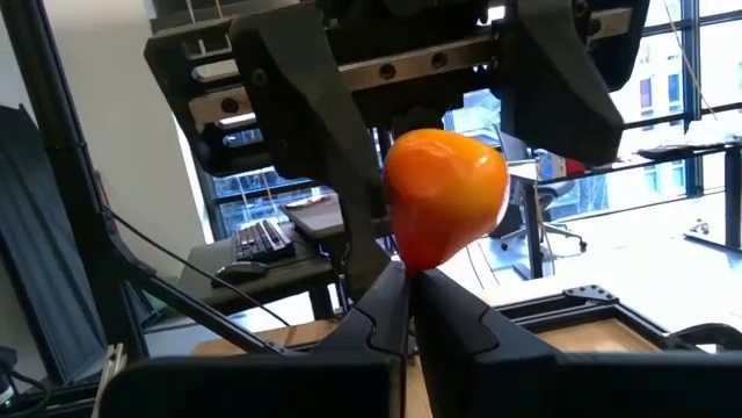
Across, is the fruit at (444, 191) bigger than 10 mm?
yes
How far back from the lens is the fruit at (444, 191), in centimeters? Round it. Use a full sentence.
Along the camera's viewing axis, the fruit at (444, 191) is 8 cm out.
